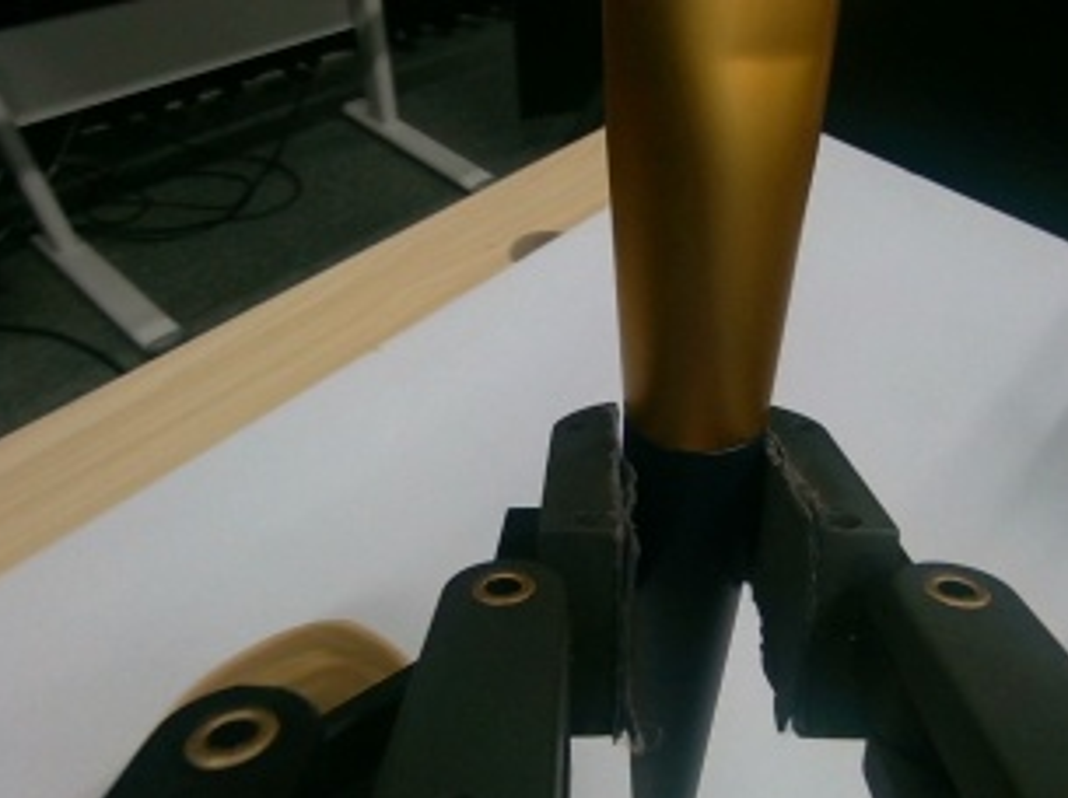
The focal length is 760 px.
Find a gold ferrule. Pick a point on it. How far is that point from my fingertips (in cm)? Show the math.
Where the fingertips would meet: at (681, 470), depth ~ 11.4 cm
Gold ferrule: at (716, 61), depth ~ 6.5 cm
Forward = object depth - fingertip depth = 6.5 - 11.4 = -4.9 cm
Right of the fingertips ~ -0.1 cm
Down from the fingertips ~ -3.8 cm
Total distance = sqrt(forward**2 + right**2 + down**2) = sqrt((-4.9)**2 + (-0.1)**2 + (-3.8)**2) = 6.2 cm
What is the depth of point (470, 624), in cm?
6.6
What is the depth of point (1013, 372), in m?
0.44
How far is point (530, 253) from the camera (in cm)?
50.6
